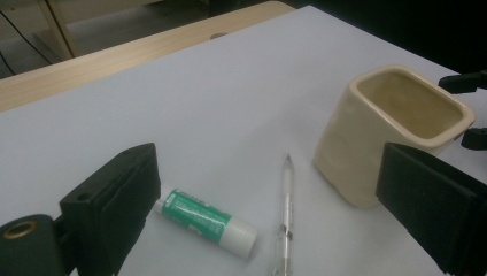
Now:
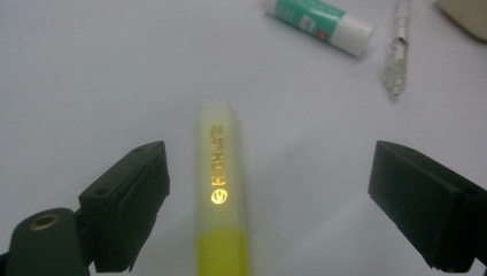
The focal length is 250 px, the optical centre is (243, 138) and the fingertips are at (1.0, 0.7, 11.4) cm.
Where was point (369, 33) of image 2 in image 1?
[253, 241]
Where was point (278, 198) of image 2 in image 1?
out of view
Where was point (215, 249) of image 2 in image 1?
out of view
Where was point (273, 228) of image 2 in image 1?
out of view
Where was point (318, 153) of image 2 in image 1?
out of view
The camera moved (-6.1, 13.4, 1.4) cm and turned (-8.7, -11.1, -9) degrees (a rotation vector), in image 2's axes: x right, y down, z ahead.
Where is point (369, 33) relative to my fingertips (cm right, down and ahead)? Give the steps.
Match in image 1: (253, 241)
Lens distortion: small
Without the rotation = (253, 241) rotated by (8.7, 11.1, 9) degrees = (288, 205)
Parallax in y = 205 - 33 = 172 px
Pixels from centre = 205 - 138 = 67 px
Depth = (focal length * move down - pixels from centre * move ahead) / parallax = (250 * 13.4 - 67 * 1.4) / 172 = (3350 - 93.8) / 172 = 3256.2 / 172 = 18.9 cm
Right of the camera = (x - centre x) * depth / focal length = (369 - 243) * 18.9 / 250 = 9.5 cm
Down from the camera = (y - centre y) * depth / focal length = (33 - 138) * 18.9 / 250 = -7.9 cm
From the fingertips = (right, down, depth) - fingertips = (9.5, -7.9, 18.9) - (1.0, 0.7, 11.4) = (8.5, -8.6, 7.5) cm
Between the fingers? no
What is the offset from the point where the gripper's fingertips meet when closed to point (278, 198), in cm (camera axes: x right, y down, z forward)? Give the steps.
Match in image 1: out of view, so can't triangulate
Depth ~ 14.3 cm
Right of the camera = (x - centre x) * depth / focal length = (278 - 243) * 14.3 / 250 = 2.0 cm
Down from the camera = (y - centre y) * depth / focal length = (198 - 138) * 14.3 / 250 = 3.4 cm
From the fingertips = (right, down, depth) - fingertips = (2.0, 3.4, 14.3) - (1.0, 0.7, 11.4) = (1.0, 2.7, 2.9) cm
Between the fingers? no
